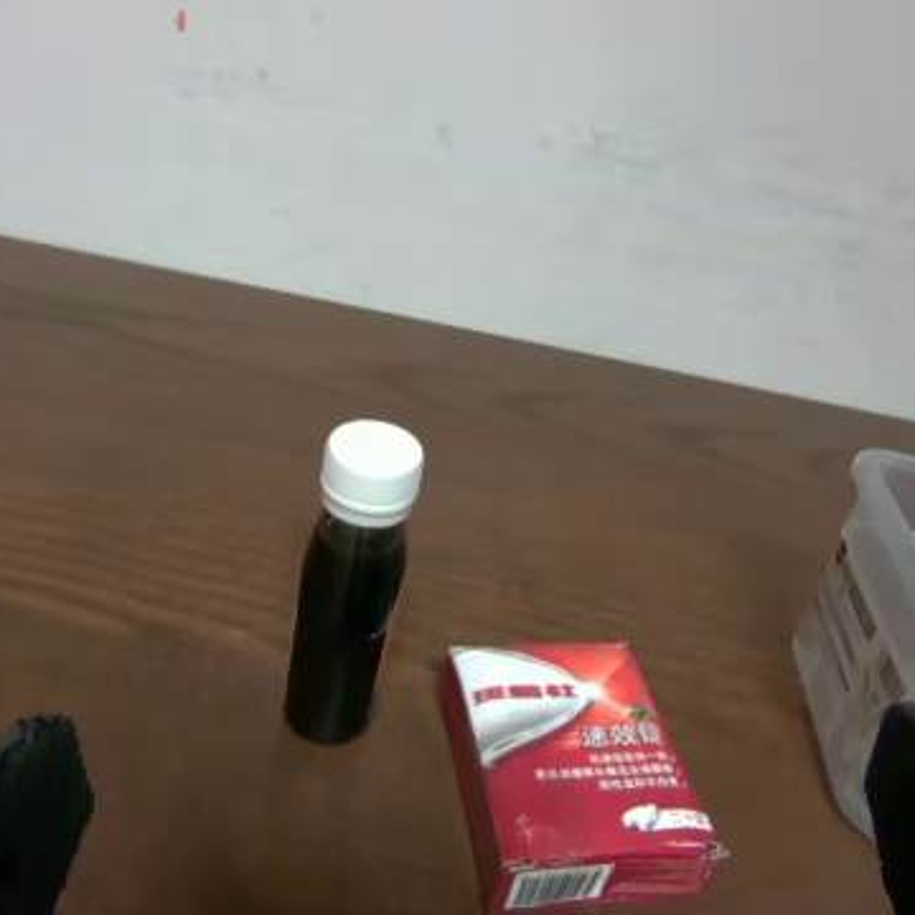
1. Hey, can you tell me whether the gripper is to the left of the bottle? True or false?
False.
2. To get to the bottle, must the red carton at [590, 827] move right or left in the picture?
left
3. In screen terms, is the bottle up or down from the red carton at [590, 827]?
up
